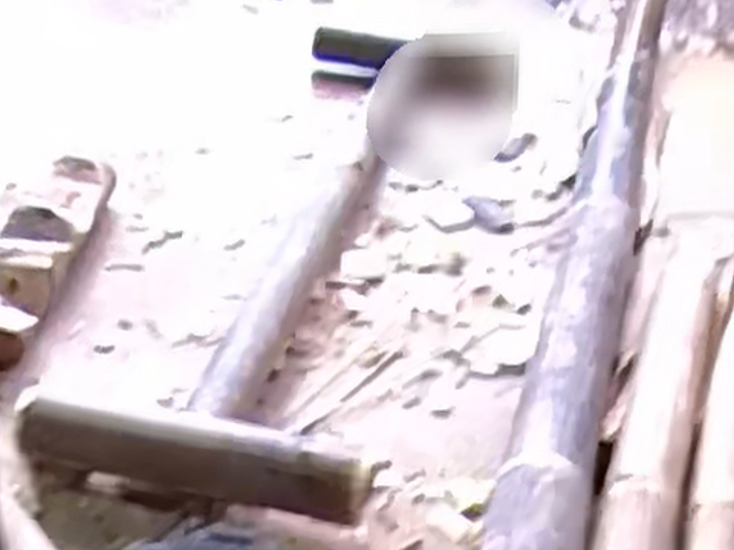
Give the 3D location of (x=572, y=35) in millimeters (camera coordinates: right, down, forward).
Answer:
(388, -452, 2174)

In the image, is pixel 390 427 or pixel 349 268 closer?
pixel 390 427

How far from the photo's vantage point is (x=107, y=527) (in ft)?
2.636

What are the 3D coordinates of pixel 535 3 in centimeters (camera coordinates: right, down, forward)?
(33.6, -54.0, 228.7)

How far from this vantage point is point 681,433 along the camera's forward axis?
0.869 meters

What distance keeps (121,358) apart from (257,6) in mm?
822

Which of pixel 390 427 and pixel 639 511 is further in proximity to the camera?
pixel 390 427

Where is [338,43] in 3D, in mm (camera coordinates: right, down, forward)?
(-36, -291, 1431)

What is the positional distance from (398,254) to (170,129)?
35.2 centimetres

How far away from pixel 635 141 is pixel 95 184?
0.574 metres

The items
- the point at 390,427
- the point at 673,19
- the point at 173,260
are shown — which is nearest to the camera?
the point at 390,427

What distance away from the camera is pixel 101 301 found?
0.999 m

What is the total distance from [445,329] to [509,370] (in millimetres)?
73

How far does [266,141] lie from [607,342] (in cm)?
48.7

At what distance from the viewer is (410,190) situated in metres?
1.197

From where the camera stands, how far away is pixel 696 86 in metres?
1.508

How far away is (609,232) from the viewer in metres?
1.056

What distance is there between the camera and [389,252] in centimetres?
111.3

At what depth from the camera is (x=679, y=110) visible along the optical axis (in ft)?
4.895

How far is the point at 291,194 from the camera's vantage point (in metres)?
1.173

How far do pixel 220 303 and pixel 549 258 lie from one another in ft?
1.094

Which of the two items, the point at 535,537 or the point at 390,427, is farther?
the point at 390,427

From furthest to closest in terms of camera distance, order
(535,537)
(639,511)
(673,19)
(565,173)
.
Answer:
1. (673,19)
2. (565,173)
3. (639,511)
4. (535,537)
